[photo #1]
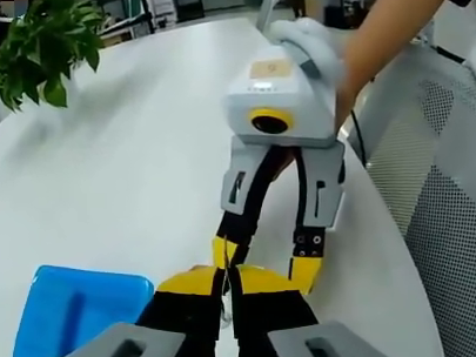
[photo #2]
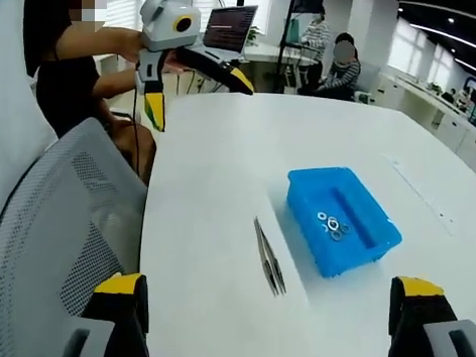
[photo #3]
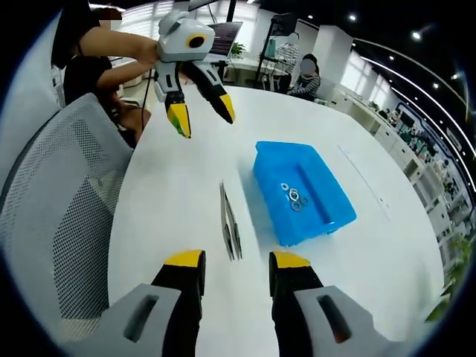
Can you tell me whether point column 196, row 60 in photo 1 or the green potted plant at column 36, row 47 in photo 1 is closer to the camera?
the green potted plant at column 36, row 47 in photo 1
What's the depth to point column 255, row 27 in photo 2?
106.8 in
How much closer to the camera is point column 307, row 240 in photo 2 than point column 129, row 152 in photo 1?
3.7 in
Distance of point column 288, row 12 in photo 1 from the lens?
178.7 in
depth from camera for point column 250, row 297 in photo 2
8.6 in
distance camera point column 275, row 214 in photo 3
7.9 in
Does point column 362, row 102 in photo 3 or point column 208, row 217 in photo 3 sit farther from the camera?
point column 362, row 102 in photo 3
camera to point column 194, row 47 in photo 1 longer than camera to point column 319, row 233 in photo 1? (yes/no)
yes
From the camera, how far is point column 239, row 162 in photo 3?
11.3 in
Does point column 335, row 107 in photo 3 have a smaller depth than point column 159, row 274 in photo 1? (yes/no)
no
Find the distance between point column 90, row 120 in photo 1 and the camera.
19.3 in
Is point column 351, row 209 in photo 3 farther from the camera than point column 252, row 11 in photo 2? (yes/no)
no
